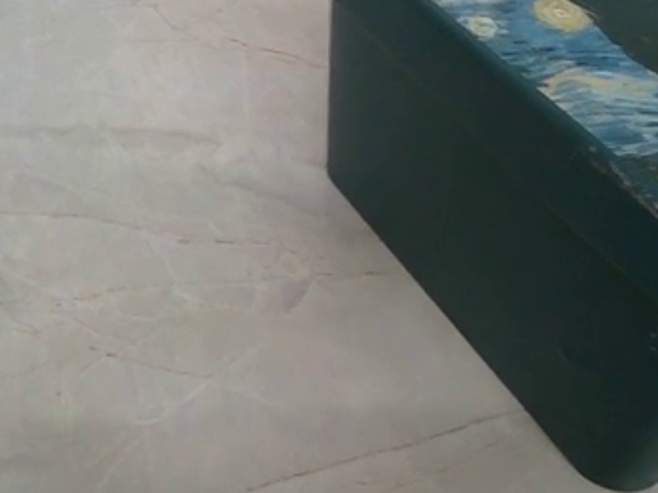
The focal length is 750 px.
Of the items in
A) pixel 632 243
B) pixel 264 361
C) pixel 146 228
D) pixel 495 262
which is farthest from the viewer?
pixel 146 228

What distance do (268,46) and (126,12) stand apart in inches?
2.14

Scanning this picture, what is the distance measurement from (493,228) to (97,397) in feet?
0.312

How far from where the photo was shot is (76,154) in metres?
0.219

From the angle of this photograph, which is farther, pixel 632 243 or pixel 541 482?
pixel 541 482

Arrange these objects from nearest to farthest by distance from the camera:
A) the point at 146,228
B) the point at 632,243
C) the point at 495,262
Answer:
1. the point at 632,243
2. the point at 495,262
3. the point at 146,228

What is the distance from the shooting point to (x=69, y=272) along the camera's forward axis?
0.626 ft

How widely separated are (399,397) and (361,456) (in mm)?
17

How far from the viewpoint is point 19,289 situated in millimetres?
187

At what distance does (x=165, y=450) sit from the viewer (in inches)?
6.27

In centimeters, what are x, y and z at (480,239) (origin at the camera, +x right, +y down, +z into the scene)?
(3.2, -0.1, 15.5)

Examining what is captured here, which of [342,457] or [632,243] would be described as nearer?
[632,243]

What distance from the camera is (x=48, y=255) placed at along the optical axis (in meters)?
0.194

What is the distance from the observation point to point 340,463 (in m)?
0.158

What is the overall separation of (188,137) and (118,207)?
33mm

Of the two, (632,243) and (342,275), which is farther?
(342,275)

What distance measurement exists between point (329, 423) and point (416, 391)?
22 mm

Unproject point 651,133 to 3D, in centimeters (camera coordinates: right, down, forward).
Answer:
(5.1, -1.8, 11.7)

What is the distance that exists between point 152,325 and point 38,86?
104mm

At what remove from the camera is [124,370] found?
17.2 cm

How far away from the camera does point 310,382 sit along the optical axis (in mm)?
171

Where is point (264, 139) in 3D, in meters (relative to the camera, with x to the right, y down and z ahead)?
(-0.019, -0.032, 0.225)

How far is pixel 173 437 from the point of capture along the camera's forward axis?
161 millimetres
